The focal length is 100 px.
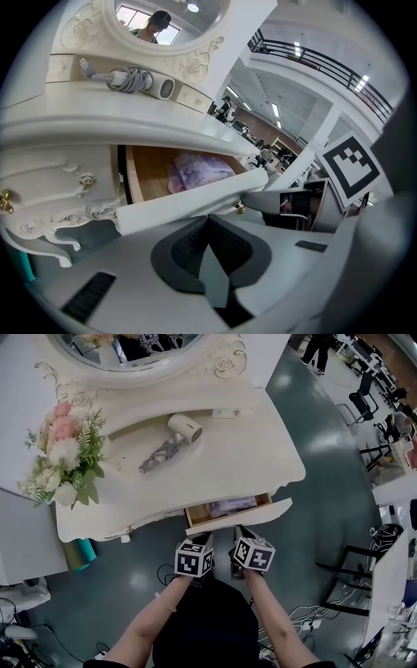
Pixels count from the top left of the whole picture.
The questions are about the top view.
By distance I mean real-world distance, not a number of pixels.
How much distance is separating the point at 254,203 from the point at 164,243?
0.431 feet

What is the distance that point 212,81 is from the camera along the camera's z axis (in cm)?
45.9

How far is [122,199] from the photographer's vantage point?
0.150 metres

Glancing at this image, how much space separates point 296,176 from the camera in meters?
1.502

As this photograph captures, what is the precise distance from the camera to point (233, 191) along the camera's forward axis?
0.139 m

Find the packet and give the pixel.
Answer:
(199, 171)

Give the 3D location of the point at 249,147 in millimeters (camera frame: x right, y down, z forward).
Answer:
(148, -60, 326)

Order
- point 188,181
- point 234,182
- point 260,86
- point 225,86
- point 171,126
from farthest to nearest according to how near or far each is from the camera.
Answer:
1. point 225,86
2. point 260,86
3. point 188,181
4. point 234,182
5. point 171,126

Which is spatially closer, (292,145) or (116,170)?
(116,170)

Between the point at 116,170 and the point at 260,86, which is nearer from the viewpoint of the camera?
the point at 116,170

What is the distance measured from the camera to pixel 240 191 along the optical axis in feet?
0.479

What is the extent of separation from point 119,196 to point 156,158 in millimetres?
123

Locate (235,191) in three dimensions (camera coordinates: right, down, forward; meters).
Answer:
(0.041, 0.042, 0.140)

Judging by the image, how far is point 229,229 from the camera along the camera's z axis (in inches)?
3.00

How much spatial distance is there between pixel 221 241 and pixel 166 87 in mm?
344

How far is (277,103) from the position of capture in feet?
9.822

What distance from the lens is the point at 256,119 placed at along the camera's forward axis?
14.925ft

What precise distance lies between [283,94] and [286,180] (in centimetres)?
279.0
